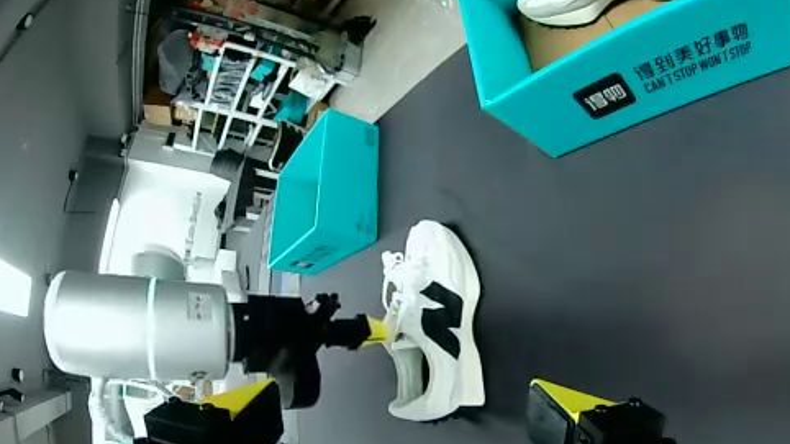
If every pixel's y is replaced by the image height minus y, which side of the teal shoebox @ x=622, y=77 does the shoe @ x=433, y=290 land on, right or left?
Left.
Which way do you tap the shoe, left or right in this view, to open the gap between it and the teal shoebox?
Left.
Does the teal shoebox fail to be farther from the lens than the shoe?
Yes.
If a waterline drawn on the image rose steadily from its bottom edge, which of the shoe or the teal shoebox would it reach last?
The teal shoebox.
